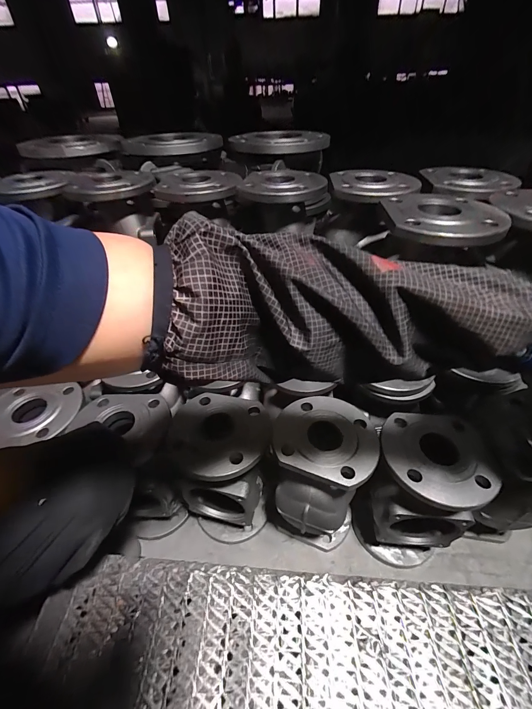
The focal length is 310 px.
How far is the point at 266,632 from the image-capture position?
366 mm

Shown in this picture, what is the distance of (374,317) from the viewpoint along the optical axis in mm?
206

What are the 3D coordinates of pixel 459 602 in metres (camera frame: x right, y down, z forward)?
(0.237, 0.305, 0.379)

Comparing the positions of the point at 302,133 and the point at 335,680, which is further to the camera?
the point at 302,133

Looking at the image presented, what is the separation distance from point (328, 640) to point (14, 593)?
0.340 meters

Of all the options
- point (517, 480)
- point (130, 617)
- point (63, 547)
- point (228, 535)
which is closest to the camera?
point (63, 547)

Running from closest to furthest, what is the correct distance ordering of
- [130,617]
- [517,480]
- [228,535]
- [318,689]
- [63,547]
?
[63,547] → [318,689] → [130,617] → [517,480] → [228,535]

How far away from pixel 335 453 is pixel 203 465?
0.192 metres

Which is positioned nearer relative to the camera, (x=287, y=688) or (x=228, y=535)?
(x=287, y=688)

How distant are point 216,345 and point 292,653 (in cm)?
39.6

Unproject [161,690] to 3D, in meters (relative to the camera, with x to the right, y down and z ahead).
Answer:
(-0.112, 0.360, 0.330)

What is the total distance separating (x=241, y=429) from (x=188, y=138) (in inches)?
23.94

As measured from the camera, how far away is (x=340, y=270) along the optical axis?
0.685 feet

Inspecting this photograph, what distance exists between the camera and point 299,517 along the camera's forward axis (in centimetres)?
49.8

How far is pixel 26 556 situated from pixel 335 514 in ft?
1.269

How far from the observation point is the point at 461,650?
0.351 m

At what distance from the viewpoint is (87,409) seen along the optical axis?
1.693 feet

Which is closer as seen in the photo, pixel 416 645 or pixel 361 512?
pixel 416 645

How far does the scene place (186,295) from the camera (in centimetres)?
15.6

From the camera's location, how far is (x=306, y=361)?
0.688 feet

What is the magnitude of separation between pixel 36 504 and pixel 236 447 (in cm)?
24.2

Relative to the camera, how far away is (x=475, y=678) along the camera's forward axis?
335mm

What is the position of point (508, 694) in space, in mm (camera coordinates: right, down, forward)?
(256, 358, 325)
